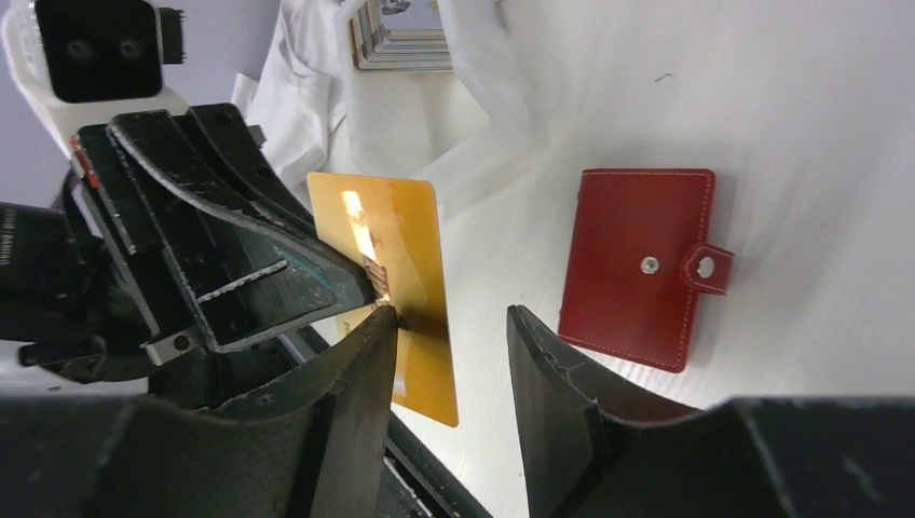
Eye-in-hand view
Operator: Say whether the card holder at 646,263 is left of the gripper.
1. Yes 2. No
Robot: 2
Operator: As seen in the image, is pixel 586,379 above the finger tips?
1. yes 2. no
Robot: 2
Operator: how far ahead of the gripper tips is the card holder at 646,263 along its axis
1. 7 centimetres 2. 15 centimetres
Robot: 1
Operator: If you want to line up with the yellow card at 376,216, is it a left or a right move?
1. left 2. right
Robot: 1
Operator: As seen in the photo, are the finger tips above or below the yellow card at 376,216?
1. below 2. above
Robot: 1
